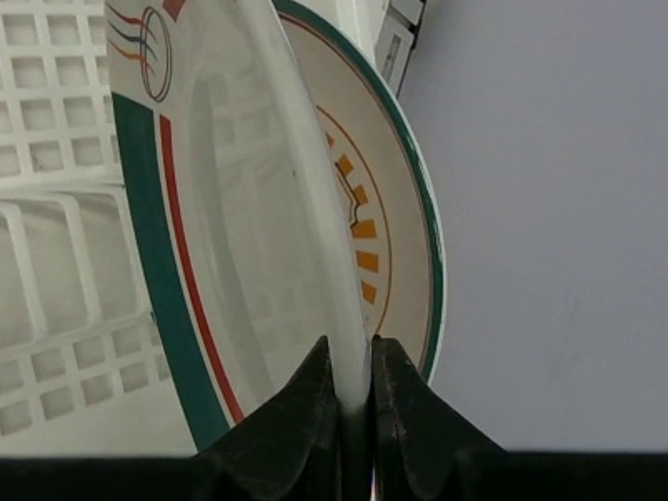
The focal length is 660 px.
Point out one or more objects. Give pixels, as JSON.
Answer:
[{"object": "green-rimmed plate", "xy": [232, 190]}]

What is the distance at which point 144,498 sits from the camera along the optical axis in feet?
0.12

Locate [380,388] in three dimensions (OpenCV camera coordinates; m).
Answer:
(0.008, 0.023, 0.107)

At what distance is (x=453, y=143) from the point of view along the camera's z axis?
477 millimetres

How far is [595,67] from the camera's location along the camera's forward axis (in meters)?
0.40

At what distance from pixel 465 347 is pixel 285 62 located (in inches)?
12.59

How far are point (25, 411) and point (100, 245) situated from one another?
8.6 cm

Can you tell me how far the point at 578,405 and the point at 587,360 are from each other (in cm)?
2.4

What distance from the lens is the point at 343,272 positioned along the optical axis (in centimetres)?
11.4

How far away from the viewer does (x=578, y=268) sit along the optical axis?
0.37 metres

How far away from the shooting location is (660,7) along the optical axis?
38.1cm

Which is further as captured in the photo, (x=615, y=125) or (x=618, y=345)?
(x=615, y=125)

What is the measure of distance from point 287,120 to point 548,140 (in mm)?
334

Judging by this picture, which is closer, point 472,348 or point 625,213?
point 625,213

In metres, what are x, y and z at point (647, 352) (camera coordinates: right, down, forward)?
(0.158, 0.051, 0.324)

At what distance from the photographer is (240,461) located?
7.6 cm

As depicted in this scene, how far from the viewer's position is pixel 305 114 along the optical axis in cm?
11.7
